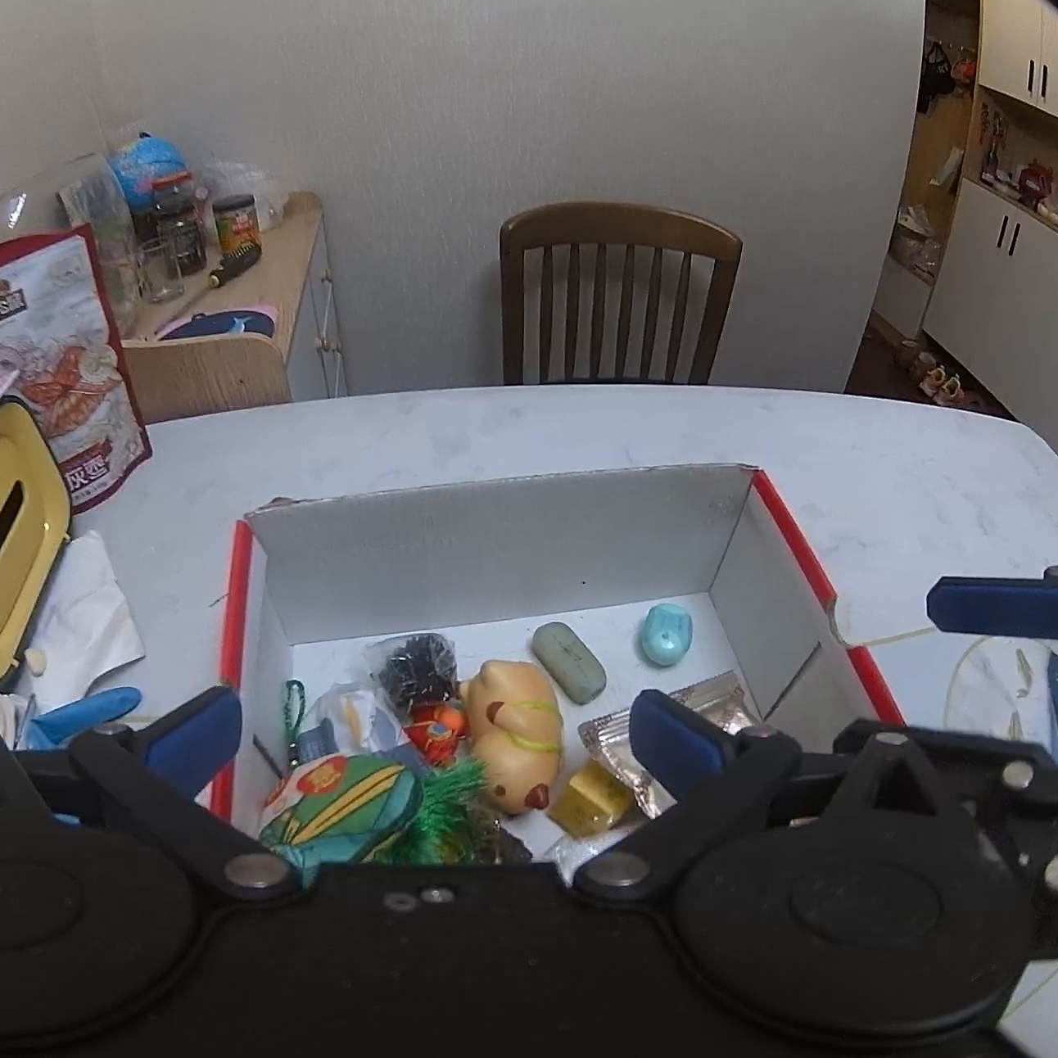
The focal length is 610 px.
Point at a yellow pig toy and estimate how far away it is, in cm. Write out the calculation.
Pixel: (518, 730)
Edges: (469, 743), (563, 728)
Apparent span = sqrt((563 - 469)**2 + (743 - 728)**2) = 95 px
Real span ~ 4.5 cm
Depth = focal length * real span / apparent span = 610 * 4.5 / 95 = 28.9 cm
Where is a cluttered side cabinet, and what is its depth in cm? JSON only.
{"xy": [220, 373], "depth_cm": 52.6}
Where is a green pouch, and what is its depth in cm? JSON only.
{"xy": [341, 799], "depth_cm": 21.0}
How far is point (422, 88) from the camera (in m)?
0.80
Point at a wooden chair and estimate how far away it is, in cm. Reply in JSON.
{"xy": [621, 228], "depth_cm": 91.8}
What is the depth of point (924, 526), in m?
0.42
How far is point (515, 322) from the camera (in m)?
1.02
